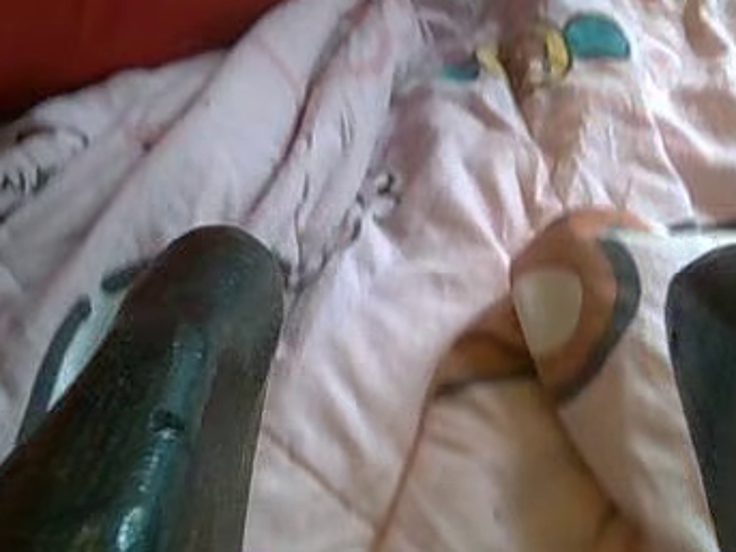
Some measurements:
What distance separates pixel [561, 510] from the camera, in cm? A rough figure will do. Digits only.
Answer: 35
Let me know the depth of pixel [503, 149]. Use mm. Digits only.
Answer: 536
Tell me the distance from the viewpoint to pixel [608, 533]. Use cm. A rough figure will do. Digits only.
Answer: 34
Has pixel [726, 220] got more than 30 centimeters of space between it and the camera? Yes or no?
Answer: yes
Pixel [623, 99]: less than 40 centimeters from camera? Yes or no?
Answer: no
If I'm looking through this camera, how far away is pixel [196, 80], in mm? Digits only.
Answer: 499
